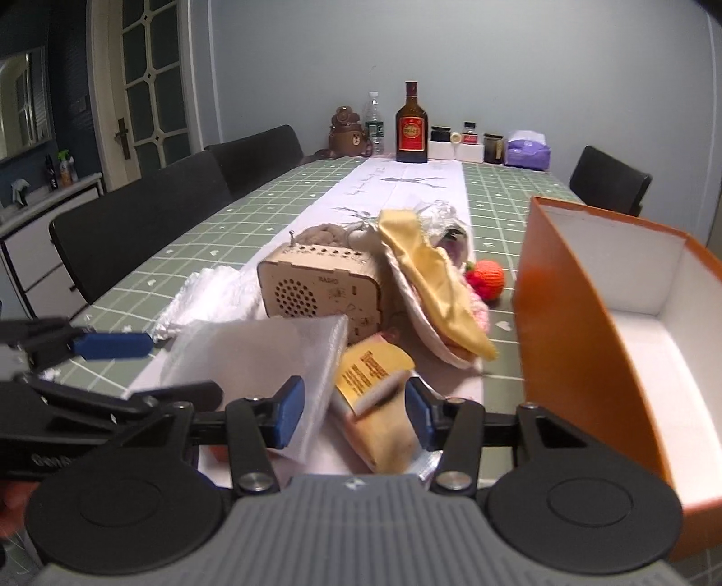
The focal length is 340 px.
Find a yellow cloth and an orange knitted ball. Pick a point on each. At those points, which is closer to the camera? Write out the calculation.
Yellow cloth: pixel (429, 280), depth ≈ 22.7 cm
Orange knitted ball: pixel (490, 277), depth ≈ 31.7 cm
Compare the depths: 22.7 < 31.7
Answer: yellow cloth
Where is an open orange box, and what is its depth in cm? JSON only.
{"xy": [564, 316], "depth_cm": 17.9}
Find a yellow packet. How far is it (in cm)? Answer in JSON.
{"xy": [370, 374], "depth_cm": 20.8}
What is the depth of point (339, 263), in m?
0.27
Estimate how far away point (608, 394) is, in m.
0.11
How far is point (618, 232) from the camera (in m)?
0.26
